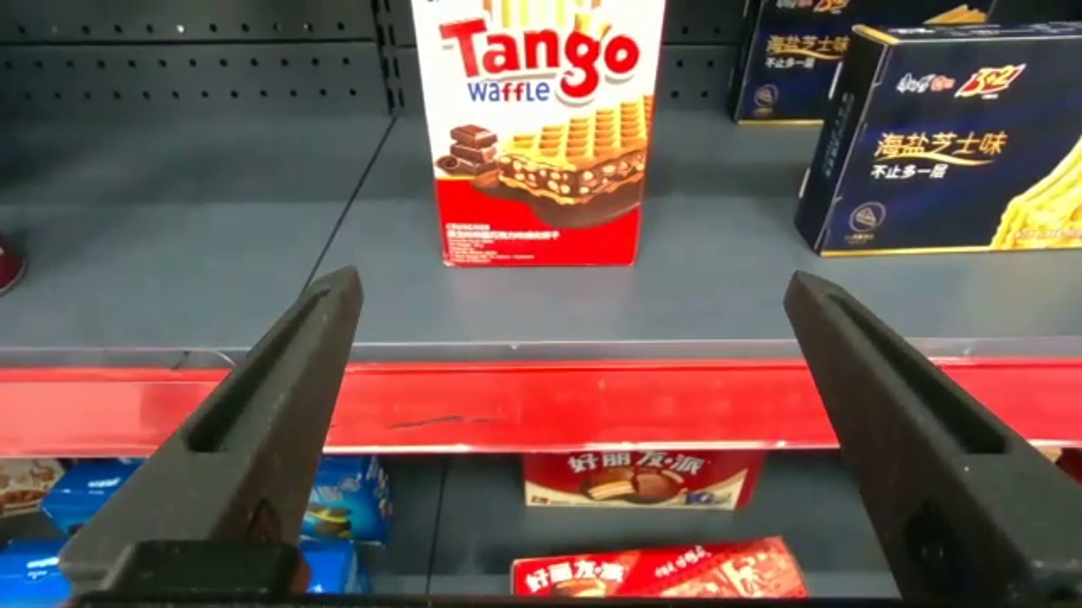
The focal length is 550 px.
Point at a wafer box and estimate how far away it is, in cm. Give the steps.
Position in the image: (538, 66)
Edges: (430, 133), (650, 133)
Size in the image = 650 - 430 = 220 px
True size ≈ 9.4 cm
Distance = focal length * true size / size in the image = 550 * 9.4 / 220 = 23.5 cm
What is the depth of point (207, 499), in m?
0.067
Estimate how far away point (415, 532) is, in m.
0.586
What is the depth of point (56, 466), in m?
0.585
